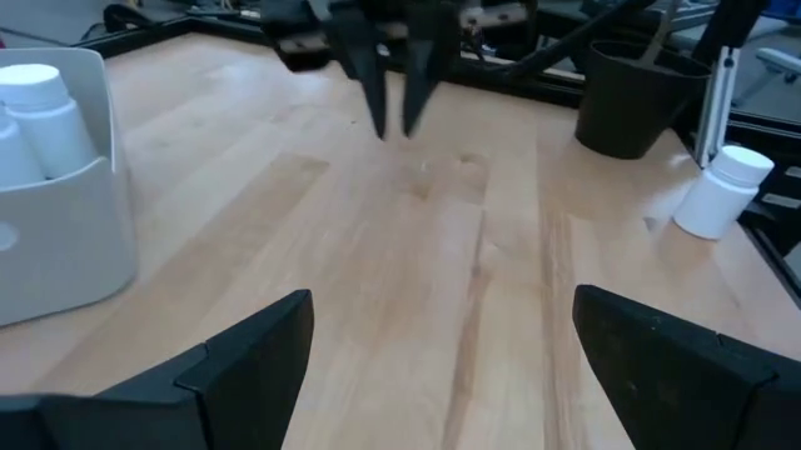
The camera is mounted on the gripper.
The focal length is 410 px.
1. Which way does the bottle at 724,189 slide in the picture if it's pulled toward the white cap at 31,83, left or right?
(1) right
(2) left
2
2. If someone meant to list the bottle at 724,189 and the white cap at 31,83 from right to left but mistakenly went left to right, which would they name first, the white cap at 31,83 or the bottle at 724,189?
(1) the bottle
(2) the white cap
2
